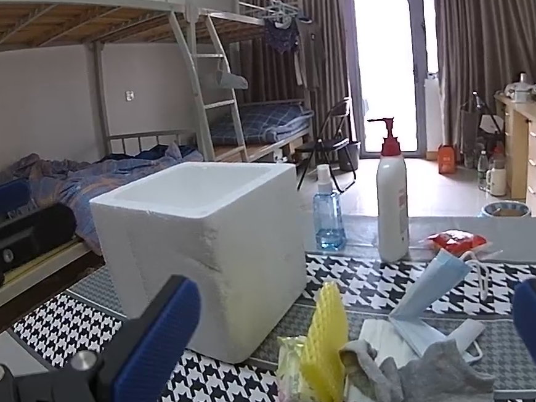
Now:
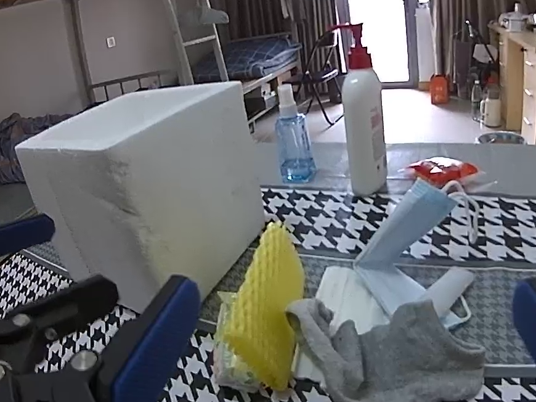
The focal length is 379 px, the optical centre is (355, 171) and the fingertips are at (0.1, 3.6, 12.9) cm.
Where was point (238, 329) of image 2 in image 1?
[312, 360]
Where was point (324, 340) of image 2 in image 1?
[376, 368]
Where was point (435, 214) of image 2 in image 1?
[454, 277]
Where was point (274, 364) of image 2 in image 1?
[334, 389]
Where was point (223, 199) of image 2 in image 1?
[277, 262]
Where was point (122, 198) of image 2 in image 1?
[209, 258]
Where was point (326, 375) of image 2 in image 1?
[375, 396]
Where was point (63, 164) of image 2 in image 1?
[150, 224]
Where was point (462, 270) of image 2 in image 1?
[475, 322]
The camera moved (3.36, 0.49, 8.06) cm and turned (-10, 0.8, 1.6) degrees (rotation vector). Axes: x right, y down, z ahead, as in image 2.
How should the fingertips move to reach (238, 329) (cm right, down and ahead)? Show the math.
Match in image 1: (312, 360)
Lens distortion: too large to triangulate
Depth by eye ≈ 19.3 cm
Right of the camera ≈ -6.6 cm
Down from the camera ≈ 8.9 cm
Offset = (right, down, depth) − fingertips = (-6.6, 8.9, 19.3) − (0.1, 3.6, 12.9) = (-6.7, 5.3, 6.4) cm
Between the fingers? no
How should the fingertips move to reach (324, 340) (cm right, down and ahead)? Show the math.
Match in image 1: (376, 368)
Lens distortion: too large to triangulate
Depth by eye ≈ 19.9 cm
Right of the camera ≈ -1.8 cm
Down from the camera ≈ 9.6 cm
Offset = (right, down, depth) − fingertips = (-1.8, 9.6, 19.9) − (0.1, 3.6, 12.9) = (-1.9, 6.0, 7.0) cm
Between the fingers? no
